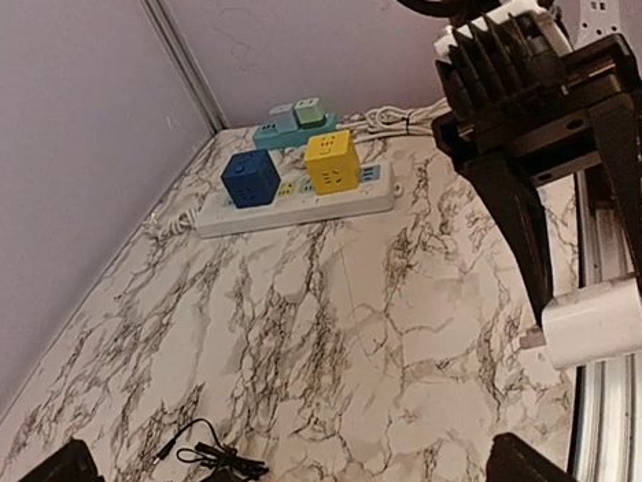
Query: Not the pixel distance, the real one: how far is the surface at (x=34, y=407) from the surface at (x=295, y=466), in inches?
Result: 16.3 inches.
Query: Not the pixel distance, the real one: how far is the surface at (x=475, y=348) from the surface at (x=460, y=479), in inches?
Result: 5.1 inches.
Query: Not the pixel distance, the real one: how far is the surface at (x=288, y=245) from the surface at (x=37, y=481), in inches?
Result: 21.9 inches.
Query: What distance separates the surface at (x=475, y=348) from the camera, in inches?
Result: 16.7 inches.
